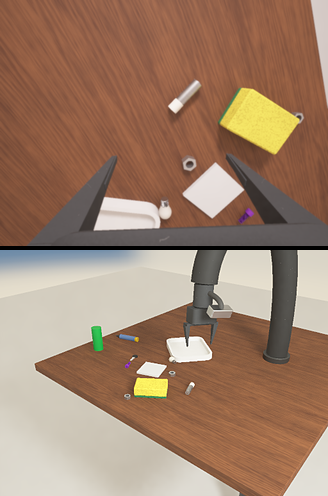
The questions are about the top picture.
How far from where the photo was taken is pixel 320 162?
0.30 meters

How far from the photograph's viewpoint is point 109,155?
24.3 cm

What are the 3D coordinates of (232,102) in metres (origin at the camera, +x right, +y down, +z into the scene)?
(0.097, -0.029, 0.239)

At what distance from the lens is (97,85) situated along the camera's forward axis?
215 mm

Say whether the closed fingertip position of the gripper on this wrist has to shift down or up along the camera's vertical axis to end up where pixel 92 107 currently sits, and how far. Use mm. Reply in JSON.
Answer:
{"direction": "up", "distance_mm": 43}

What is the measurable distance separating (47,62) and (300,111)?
36.4 cm

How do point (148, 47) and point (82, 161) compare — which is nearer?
point (148, 47)

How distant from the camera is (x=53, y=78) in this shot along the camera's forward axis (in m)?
0.21

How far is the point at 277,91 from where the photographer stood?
0.821 feet

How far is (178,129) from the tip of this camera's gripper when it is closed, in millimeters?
133

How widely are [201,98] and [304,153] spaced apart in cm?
21.2

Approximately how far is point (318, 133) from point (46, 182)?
435 mm

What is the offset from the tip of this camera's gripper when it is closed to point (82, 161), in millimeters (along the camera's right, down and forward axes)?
(-122, 32, 126)

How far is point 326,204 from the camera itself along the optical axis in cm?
32.9

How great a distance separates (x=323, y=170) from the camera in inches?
11.99

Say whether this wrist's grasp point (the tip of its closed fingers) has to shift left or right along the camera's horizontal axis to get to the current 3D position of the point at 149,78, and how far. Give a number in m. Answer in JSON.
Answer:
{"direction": "left", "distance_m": 0.025}

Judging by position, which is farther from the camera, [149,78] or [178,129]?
[178,129]

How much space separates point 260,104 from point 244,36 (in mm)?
92

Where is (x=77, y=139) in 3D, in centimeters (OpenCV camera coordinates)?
(-11.8, 2.3, 23.0)

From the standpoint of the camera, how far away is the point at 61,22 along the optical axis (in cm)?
19.2

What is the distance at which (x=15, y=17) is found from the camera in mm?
185

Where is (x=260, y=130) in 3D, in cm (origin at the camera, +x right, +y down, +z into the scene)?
(13.1, 1.1, 22.9)

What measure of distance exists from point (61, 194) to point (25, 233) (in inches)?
3.50

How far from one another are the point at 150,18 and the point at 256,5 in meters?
0.14
